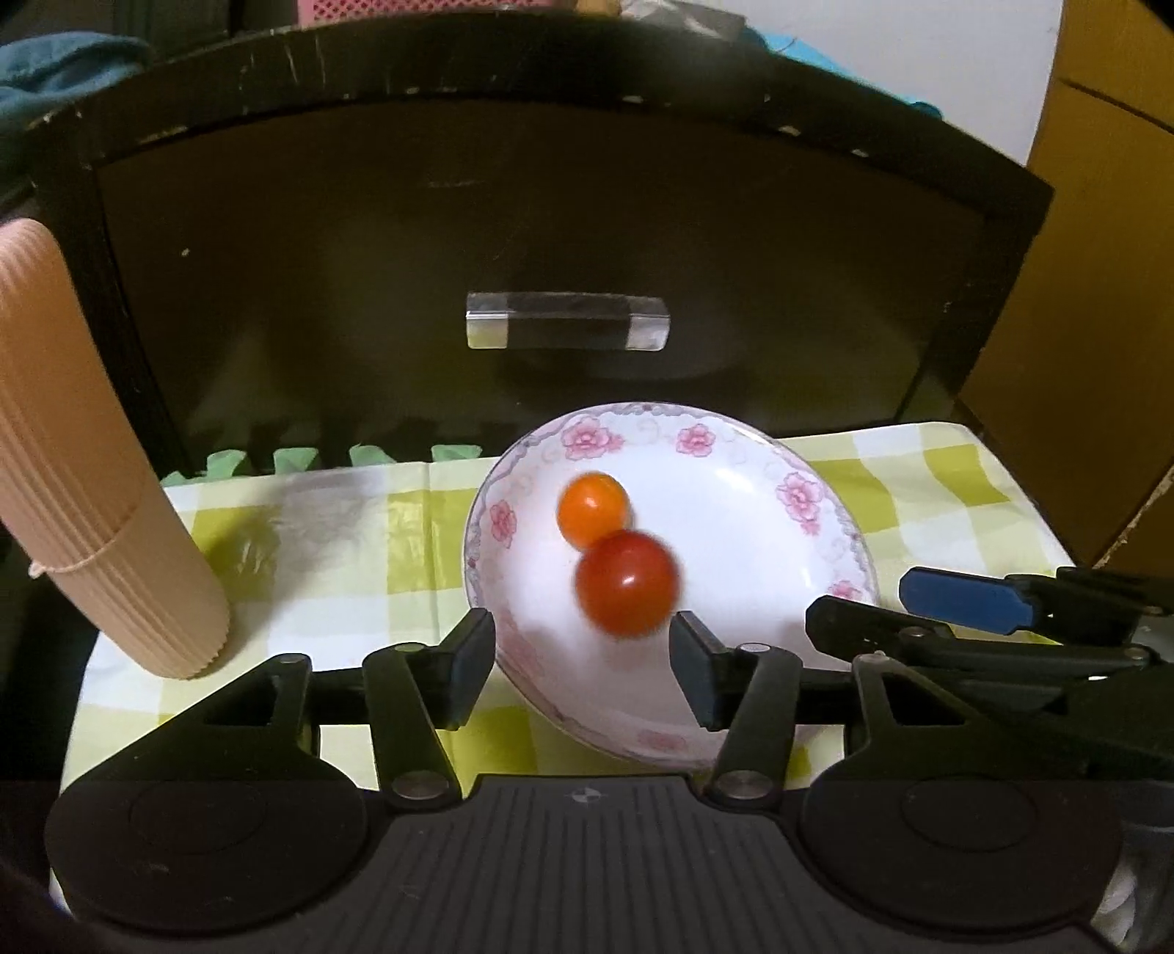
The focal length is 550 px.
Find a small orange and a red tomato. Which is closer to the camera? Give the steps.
Small orange: at (593, 505), depth ~ 24.5 cm
Red tomato: at (625, 581), depth ~ 21.2 cm
Compare the depths: 21.2 < 24.5
Closer to the camera: red tomato
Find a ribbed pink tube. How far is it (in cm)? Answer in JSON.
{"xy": [128, 538], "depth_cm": 13.3}
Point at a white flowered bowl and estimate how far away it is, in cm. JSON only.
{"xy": [760, 538], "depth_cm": 27.1}
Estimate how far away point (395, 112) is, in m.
0.167
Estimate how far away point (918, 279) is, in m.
0.250
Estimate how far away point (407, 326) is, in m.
0.242
